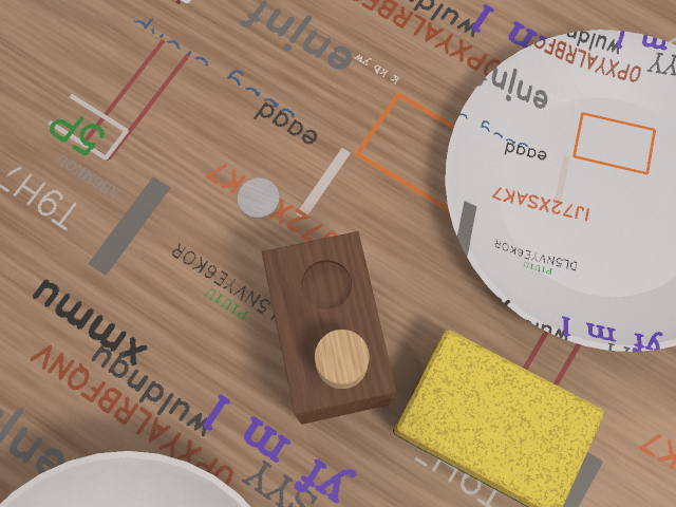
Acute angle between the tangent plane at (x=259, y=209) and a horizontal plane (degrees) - 0°
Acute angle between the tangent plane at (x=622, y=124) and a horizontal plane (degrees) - 0°
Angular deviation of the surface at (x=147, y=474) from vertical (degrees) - 26°
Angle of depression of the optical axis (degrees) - 75°
